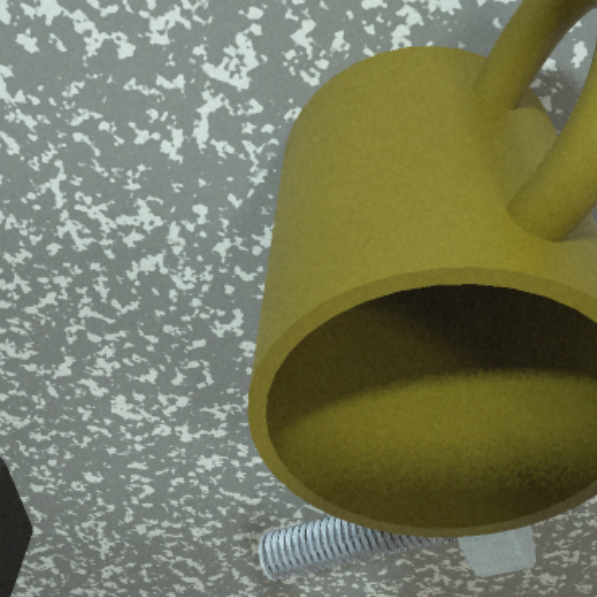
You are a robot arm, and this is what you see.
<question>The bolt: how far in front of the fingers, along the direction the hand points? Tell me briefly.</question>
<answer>Still 6.3cm.</answer>
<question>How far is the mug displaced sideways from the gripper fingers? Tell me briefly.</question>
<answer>Something like 1.6cm to the right.</answer>
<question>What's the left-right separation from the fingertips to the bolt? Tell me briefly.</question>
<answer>My estimate is 1.1cm to the right.</answer>
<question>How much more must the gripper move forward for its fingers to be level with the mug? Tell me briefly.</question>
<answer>About 2.6cm.</answer>
